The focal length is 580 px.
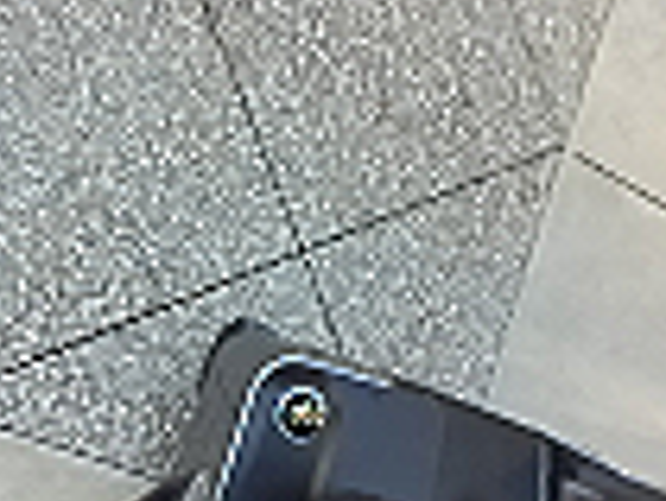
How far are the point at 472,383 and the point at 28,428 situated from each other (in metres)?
0.710

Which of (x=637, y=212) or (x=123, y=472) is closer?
(x=123, y=472)

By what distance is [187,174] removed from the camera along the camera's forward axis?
2.836 feet

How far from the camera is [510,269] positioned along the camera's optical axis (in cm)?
107.6

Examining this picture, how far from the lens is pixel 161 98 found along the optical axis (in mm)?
858

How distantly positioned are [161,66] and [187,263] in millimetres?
306

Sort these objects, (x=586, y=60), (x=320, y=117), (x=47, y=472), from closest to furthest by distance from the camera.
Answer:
(x=47, y=472) → (x=320, y=117) → (x=586, y=60)

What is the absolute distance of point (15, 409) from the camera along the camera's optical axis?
0.751 m

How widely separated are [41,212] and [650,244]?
3.687ft

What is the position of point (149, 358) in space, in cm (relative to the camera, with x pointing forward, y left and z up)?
(82.1, 26.9, -15.8)

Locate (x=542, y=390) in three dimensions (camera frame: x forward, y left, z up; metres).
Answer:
(1.083, -0.376, -0.253)

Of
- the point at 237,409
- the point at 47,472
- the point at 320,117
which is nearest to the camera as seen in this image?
the point at 237,409

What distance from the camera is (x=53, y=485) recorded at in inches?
29.89

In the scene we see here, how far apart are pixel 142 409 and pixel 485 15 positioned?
0.912 meters

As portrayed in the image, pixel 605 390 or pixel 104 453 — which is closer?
pixel 104 453

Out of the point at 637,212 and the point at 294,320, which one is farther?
the point at 637,212

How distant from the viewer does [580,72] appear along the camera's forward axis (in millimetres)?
1168

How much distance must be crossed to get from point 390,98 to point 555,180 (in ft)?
1.203

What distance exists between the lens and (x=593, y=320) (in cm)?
113.6

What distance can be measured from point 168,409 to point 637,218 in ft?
3.169

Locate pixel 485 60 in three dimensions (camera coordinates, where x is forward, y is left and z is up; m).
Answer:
(1.085, -0.279, 0.353)

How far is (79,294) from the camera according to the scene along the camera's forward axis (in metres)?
0.793

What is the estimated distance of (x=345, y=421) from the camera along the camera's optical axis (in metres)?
0.602
